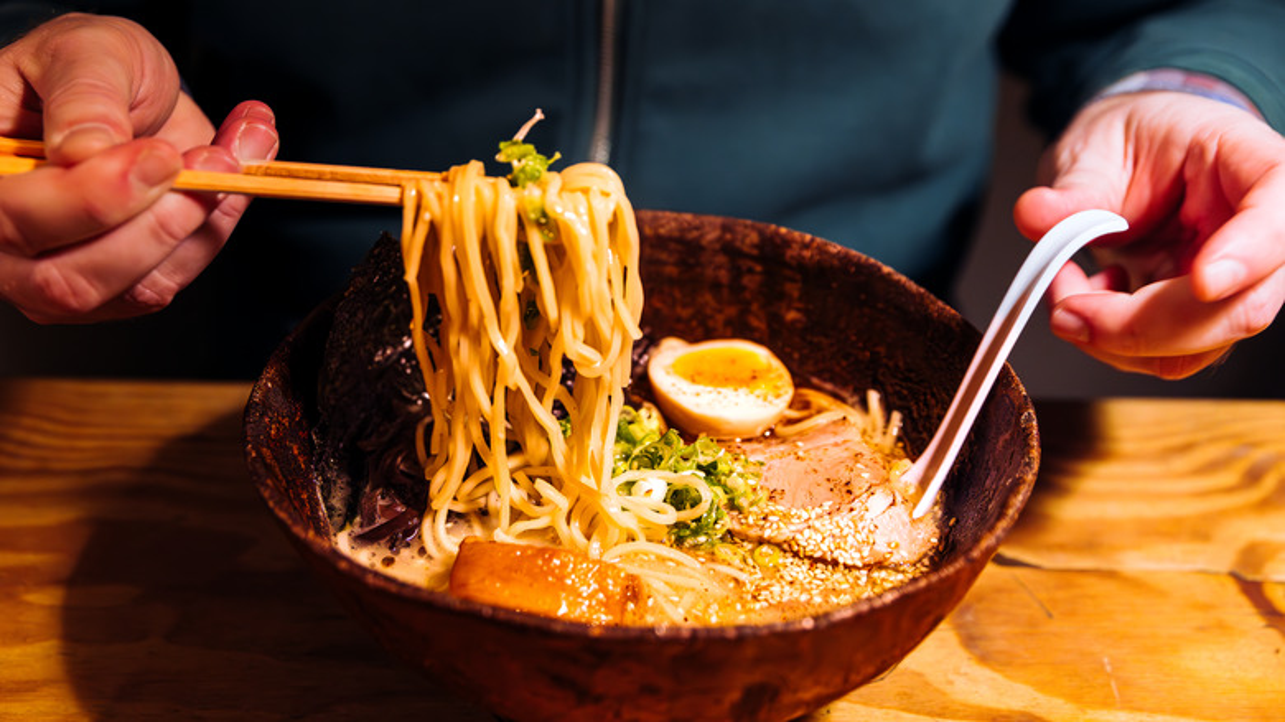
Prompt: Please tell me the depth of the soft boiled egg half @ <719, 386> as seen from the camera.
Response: 0.384 metres.

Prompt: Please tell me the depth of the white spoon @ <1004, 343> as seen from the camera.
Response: 0.326 metres.

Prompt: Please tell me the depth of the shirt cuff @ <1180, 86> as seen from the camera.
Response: 0.405 metres.

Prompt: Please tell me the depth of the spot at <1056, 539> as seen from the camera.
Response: 0.377 metres.

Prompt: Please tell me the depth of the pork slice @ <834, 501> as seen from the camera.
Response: 0.347 metres.

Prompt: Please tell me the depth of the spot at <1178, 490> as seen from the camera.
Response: 0.397 metres.

